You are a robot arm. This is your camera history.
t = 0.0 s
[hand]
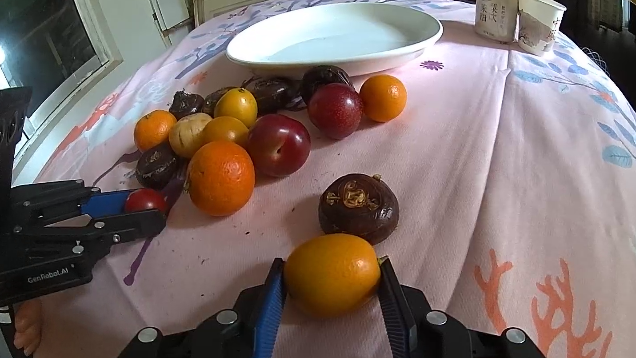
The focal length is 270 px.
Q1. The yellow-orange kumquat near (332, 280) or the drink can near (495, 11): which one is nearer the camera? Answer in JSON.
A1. {"estimate": "yellow-orange kumquat"}

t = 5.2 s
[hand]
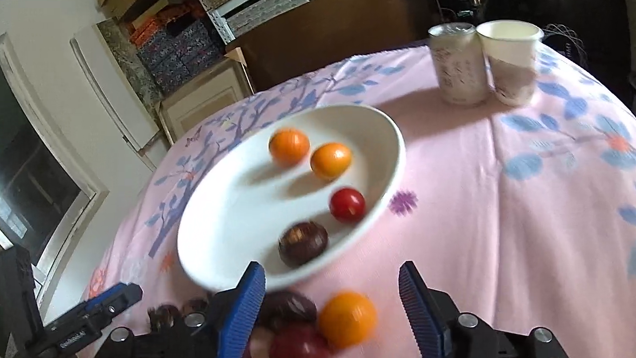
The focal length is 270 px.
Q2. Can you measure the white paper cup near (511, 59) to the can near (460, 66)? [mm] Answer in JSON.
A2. {"estimate_mm": 60}

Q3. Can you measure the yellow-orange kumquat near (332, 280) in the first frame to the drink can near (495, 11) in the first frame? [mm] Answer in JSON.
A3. {"estimate_mm": 396}

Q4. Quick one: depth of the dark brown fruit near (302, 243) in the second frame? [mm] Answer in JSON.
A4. {"estimate_mm": 199}

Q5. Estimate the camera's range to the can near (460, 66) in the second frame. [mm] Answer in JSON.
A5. {"estimate_mm": 248}

